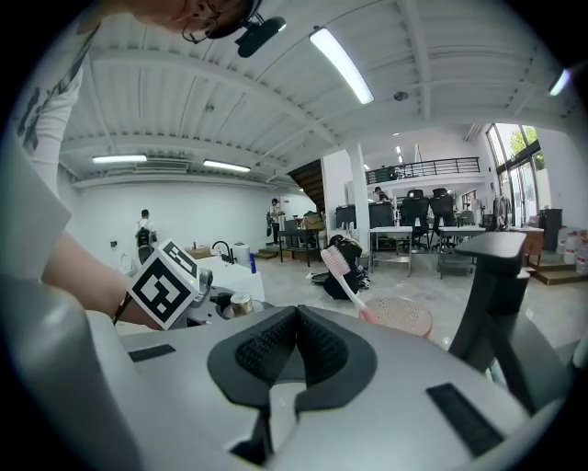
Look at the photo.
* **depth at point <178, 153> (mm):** 2481
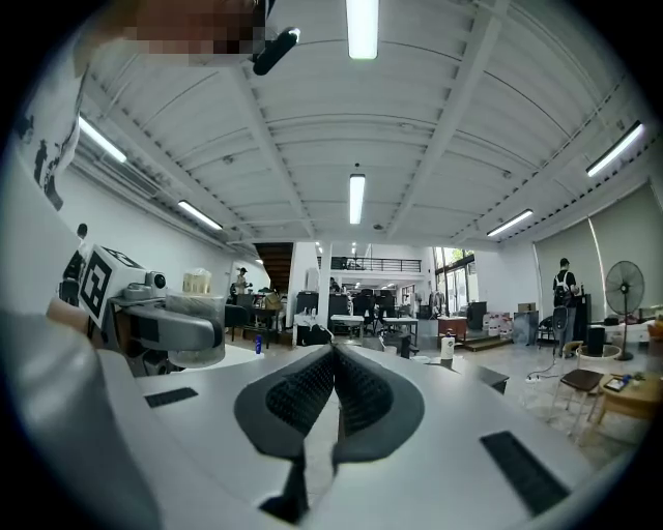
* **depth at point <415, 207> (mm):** 2864
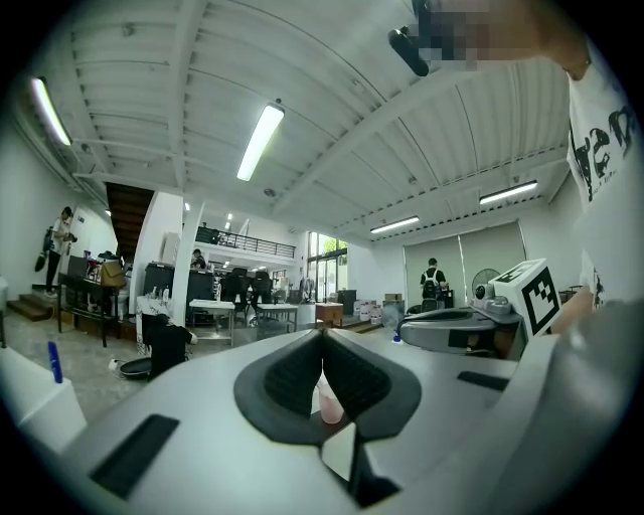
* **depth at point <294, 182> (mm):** 2638
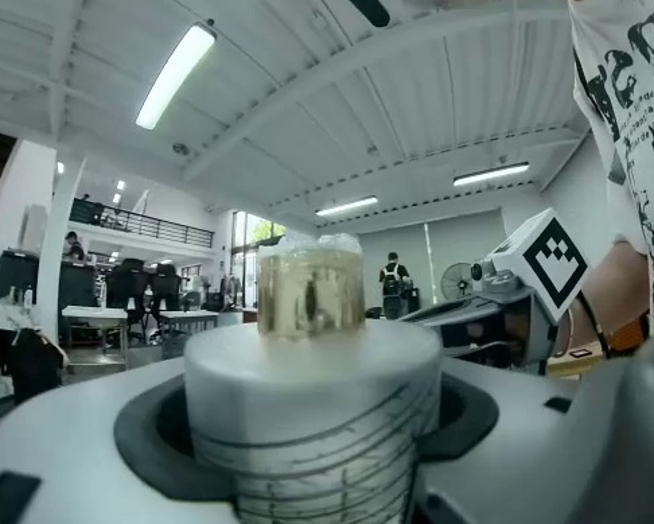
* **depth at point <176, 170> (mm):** 2615
